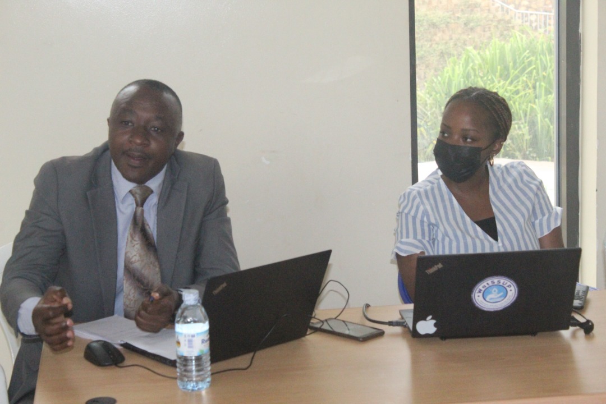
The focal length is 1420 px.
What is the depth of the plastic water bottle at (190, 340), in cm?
264.7
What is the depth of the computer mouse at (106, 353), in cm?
278.7
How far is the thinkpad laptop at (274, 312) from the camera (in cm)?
280.0
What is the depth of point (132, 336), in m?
2.92
